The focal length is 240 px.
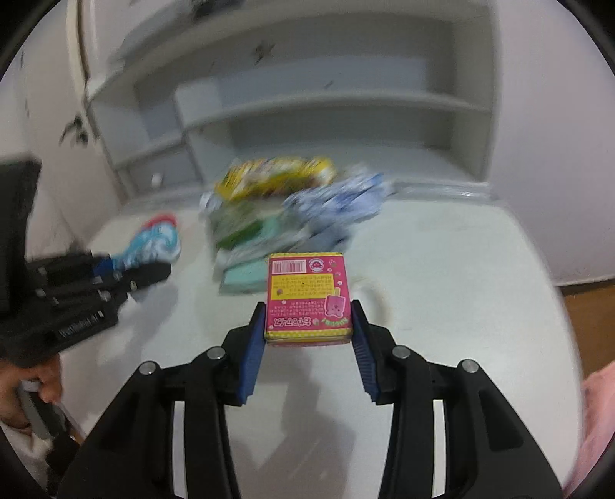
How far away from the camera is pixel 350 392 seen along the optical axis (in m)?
0.14

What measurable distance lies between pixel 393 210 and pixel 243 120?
376 millimetres

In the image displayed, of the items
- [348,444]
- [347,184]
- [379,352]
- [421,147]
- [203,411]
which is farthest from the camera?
[421,147]

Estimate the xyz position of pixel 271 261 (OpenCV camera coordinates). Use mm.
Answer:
(-20, 5, 127)

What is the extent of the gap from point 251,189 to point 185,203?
16.1 cm

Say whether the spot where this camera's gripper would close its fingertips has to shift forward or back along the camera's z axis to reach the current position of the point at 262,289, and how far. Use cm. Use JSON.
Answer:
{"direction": "forward", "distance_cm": 8.2}

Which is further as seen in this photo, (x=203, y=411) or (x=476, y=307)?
(x=476, y=307)

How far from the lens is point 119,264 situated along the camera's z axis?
0.459ft

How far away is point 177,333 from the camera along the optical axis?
0.19 meters

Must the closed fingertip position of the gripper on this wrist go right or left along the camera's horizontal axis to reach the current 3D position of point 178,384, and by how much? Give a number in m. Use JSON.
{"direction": "left", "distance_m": 0.044}

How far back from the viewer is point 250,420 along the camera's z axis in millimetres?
131

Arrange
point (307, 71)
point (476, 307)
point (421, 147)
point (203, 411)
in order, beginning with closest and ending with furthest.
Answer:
point (203, 411) → point (476, 307) → point (307, 71) → point (421, 147)

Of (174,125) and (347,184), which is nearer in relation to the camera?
(347,184)

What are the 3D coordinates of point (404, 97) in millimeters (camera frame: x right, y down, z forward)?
(128, -207, 247)

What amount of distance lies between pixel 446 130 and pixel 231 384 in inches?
20.70

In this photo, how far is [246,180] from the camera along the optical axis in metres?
0.29

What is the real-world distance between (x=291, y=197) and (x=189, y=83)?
1.378 ft

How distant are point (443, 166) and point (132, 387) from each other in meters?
0.46

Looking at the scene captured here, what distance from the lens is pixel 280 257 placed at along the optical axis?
12.9cm

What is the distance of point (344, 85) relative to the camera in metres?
0.36

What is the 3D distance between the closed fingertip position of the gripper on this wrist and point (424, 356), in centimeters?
9.4

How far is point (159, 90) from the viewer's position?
38.1 cm

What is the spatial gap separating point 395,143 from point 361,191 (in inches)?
10.25

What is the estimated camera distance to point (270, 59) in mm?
336

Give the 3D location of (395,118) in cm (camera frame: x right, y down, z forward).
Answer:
(16.9, -26.2, 39.0)

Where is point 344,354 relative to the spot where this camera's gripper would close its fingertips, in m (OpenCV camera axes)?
(0.025, 0.038, 0.031)

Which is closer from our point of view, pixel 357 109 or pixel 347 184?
pixel 347 184
